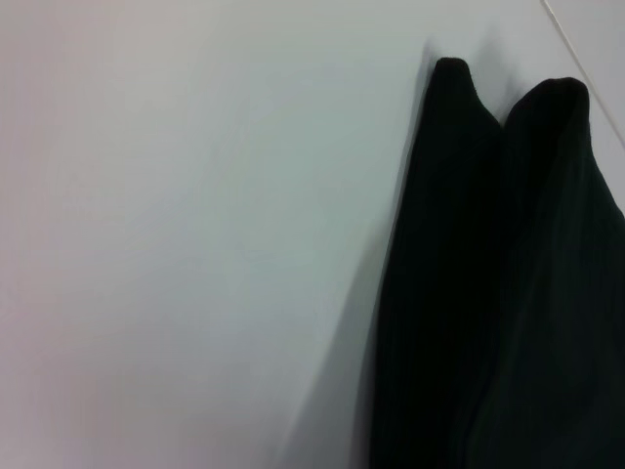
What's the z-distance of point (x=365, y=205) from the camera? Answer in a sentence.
The picture puts point (x=365, y=205) at a depth of 20.8 cm.

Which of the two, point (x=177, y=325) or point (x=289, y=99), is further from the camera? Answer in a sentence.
Of point (x=177, y=325) and point (x=289, y=99), the one farther from the camera is point (x=289, y=99).

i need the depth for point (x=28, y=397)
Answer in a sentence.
The depth of point (x=28, y=397) is 12.5 cm.

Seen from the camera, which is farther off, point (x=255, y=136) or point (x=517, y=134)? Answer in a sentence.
Comparing how far point (x=255, y=136) and point (x=517, y=134) are from the camera, the farther is point (x=517, y=134).

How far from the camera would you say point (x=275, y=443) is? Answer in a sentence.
From the lens, point (x=275, y=443) is about 17.0 cm away.

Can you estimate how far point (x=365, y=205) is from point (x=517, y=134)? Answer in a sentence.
The actual distance between point (x=517, y=134) and point (x=365, y=205) is close to 9.1 cm.

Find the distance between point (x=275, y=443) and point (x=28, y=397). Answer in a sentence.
The estimated distance from point (x=28, y=397) to point (x=275, y=443) is 7.1 cm.

